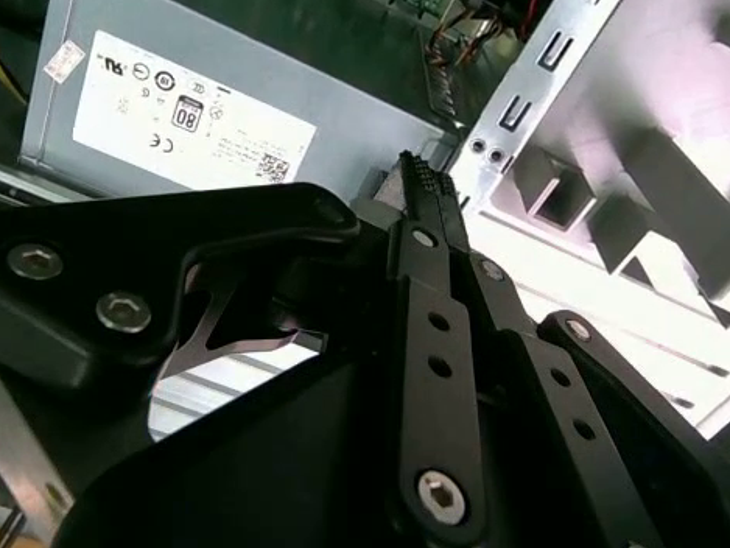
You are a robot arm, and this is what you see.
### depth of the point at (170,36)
0.19 m

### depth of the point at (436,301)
0.10 m

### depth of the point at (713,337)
0.46 m

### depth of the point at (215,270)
0.10 m

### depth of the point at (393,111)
0.21 m

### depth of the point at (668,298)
0.44 m

